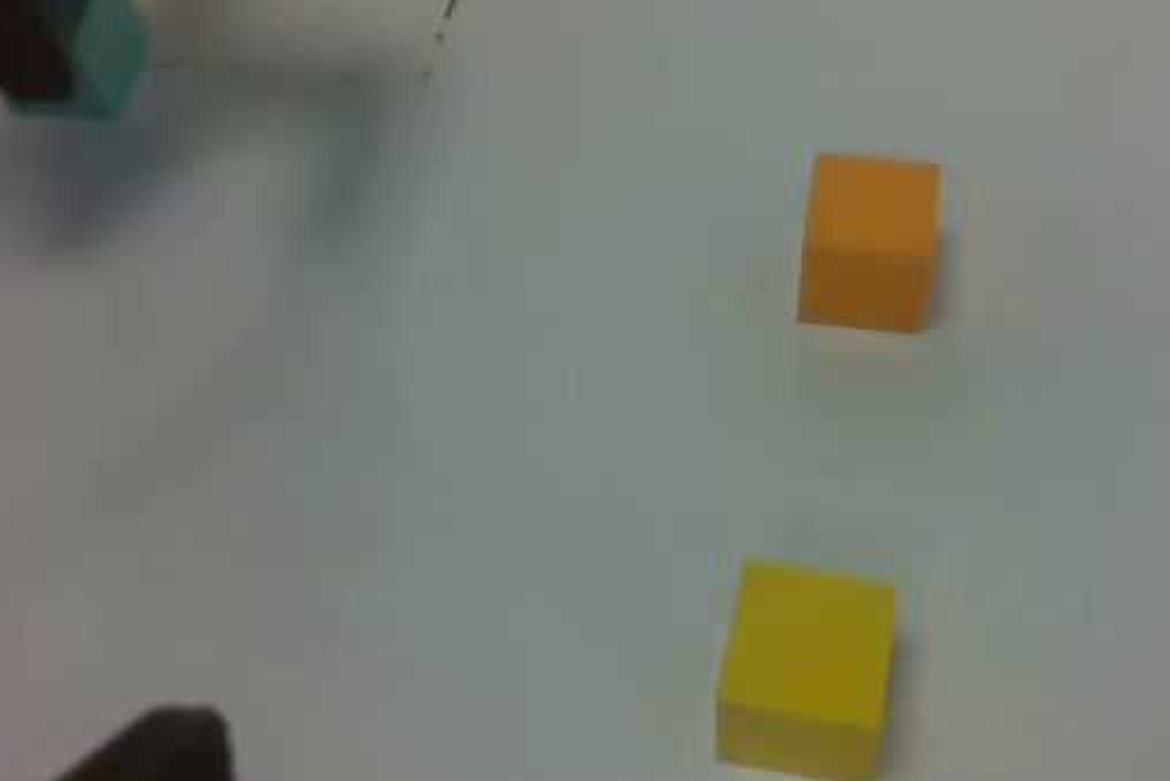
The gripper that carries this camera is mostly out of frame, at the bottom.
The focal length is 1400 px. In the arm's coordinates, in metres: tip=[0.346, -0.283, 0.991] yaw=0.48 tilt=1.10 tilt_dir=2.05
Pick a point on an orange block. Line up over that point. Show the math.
Orange block: at (874, 206)
Where the gripper would land: below the picture
Error right in the picture ≈ 0.071 m
Error up in the picture ≈ 0.280 m
Picture right, in the arm's axes = (cos(yaw), sin(yaw)) = (cos(0.48), sin(0.48)) = (0.887, 0.462)
Picture up, in the arm's axes = (-sin(yaw), cos(yaw)) = (-0.462, 0.887)
Move = error right · picture right + error up · picture up = 0.071 · (0.887, 0.462) + 0.280 · (-0.462, 0.887) = (-0.066, 0.281) m
Goal = tip + move = (0.346, -0.283) + (-0.066, 0.281) = (0.280, -0.002) m
Length of the move = √((-0.066)² + 0.281²) = 0.289 m
Lined up before the move (within 0.02 m)? 0.289 ≥ 0.02, so no
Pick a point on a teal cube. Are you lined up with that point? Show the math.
Teal cube: at (86, 5)
Where the gripper would land: below the picture
Error right in the picture ≈ -0.173 m
Error up in the picture ≈ 0.322 m
Picture right, in the arm's axes = (cos(yaw), sin(yaw)) = (cos(0.48), sin(0.48)) = (0.887, 0.462)
Picture up, in the arm's axes = (-sin(yaw), cos(yaw)) = (-0.462, 0.887)
Move = error right · picture right + error up · picture up = -0.173 · (0.887, 0.462) + 0.322 · (-0.462, 0.887) = (-0.302, 0.206) m
Goal = tip + move = (0.346, -0.283) + (-0.302, 0.206) = (0.044, -0.077) m
Length of the move = √((-0.302)² + 0.206²) = 0.366 m
Lined up (within 0.02 m)? 0.366 ≥ 0.02, so no
